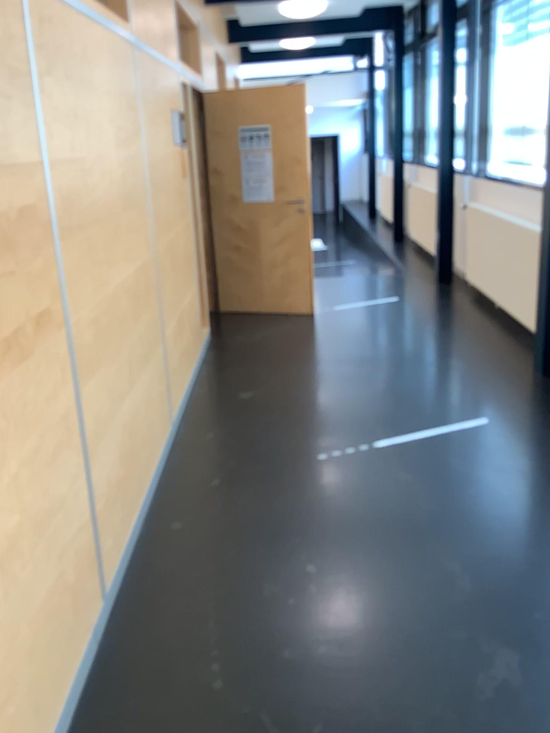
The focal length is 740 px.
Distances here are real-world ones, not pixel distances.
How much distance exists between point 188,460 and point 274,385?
1.13 metres

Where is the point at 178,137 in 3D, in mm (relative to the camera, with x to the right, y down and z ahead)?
(-641, -1518, 4841)

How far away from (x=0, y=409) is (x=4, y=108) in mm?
747

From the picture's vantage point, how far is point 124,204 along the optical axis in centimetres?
312

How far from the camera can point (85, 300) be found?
2486 millimetres

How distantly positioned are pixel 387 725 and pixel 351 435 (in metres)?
2.02

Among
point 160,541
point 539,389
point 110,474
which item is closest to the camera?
point 110,474

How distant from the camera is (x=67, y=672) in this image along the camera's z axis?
217 cm

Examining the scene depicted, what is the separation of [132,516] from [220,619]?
0.71m

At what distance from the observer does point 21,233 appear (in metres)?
1.91

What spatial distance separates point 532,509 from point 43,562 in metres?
2.05

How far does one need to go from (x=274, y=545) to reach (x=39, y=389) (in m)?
1.33

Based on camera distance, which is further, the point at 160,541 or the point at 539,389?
the point at 539,389

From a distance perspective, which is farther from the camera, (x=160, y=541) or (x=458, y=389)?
(x=458, y=389)

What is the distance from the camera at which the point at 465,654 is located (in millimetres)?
2312

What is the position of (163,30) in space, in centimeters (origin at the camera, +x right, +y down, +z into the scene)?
(-72, -218, 472)

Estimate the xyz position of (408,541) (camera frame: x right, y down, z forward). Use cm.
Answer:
(53, 69, 295)

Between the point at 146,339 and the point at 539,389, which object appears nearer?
the point at 146,339

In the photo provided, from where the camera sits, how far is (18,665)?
1.77 m

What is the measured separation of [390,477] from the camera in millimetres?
3484

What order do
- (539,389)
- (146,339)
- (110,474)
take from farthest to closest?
1. (539,389)
2. (146,339)
3. (110,474)

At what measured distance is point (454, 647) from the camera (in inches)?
92.3

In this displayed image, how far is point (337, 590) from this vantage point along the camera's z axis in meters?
2.66
